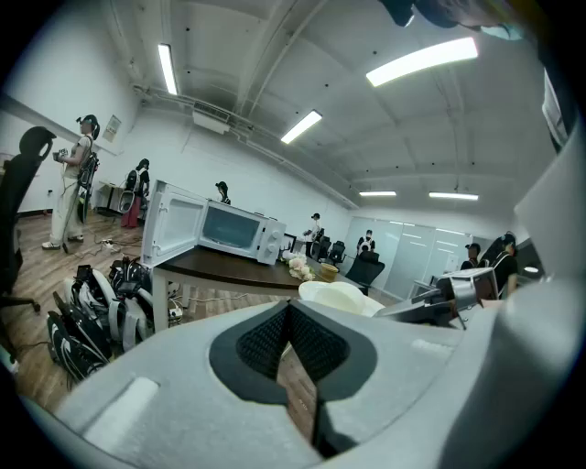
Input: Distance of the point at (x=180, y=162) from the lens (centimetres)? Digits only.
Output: 285.7
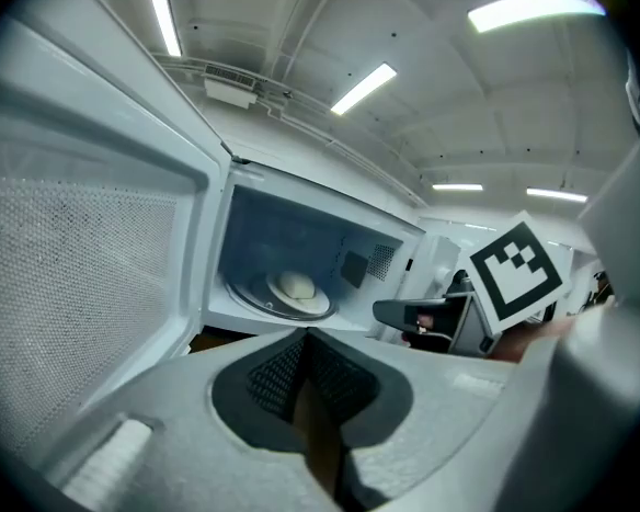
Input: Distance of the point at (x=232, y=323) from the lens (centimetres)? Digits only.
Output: 21.7
